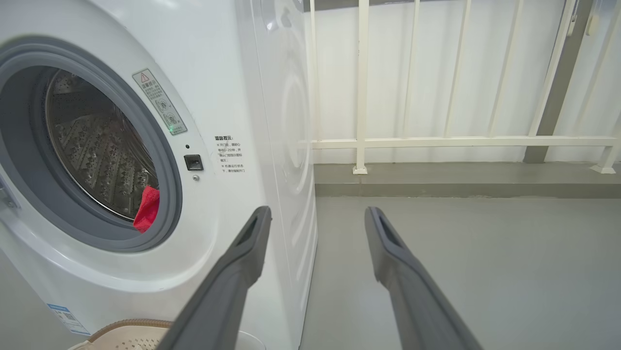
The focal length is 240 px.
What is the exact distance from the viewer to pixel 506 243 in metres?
0.728

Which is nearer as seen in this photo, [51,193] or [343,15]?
[51,193]

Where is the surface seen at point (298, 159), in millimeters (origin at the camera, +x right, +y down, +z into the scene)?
(-20, -26, 467)

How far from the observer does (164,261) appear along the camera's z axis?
0.394 meters

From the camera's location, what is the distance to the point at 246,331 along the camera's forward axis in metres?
0.412

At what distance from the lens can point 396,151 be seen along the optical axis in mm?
1152

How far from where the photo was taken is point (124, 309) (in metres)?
0.442

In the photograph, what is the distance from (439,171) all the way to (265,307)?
996 mm

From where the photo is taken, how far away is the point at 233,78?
0.781 ft

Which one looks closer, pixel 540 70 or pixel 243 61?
pixel 243 61

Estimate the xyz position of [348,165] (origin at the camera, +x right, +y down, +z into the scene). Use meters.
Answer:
(0.201, -0.037, 1.191)

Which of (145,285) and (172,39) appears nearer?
(172,39)

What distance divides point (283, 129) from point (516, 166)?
1.235m

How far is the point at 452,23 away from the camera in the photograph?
2.905 ft

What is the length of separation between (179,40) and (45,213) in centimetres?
41.5

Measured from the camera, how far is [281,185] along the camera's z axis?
1.181 ft

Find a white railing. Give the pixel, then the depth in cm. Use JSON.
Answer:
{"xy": [461, 141], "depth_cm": 101.1}

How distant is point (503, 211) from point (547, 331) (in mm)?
490
